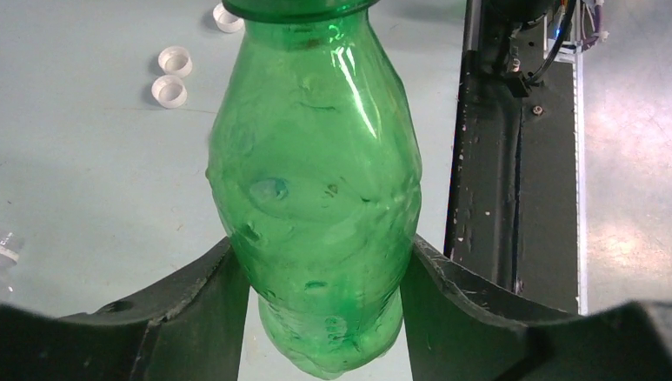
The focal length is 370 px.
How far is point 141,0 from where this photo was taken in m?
0.412

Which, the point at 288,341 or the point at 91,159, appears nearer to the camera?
the point at 288,341

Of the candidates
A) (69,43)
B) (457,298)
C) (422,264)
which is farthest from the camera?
(69,43)

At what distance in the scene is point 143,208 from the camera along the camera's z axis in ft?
1.125

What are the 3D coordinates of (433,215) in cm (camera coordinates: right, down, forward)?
(9.3, 2.4, 35.8)

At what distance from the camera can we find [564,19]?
39.1cm

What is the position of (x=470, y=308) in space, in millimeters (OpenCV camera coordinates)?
(27, 24, 75)

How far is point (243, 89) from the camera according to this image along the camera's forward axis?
91mm

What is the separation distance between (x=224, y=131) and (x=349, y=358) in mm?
85

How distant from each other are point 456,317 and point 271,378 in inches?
10.76

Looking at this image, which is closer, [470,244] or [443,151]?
[470,244]

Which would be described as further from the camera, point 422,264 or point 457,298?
point 422,264

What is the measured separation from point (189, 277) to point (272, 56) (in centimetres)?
5.8

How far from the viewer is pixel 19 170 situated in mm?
347

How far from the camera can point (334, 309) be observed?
0.357 feet

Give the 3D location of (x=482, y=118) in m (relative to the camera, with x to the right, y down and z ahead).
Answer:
(0.153, -0.075, 0.390)

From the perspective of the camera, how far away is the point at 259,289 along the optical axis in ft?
0.371

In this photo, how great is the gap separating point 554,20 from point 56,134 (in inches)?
21.31

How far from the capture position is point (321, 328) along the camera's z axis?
0.374 ft

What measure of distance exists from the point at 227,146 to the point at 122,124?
334 millimetres

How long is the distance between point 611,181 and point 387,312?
0.370 m

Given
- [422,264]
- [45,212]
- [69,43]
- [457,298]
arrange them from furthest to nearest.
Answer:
[69,43] > [45,212] > [422,264] > [457,298]

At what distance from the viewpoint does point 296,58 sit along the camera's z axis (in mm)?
85
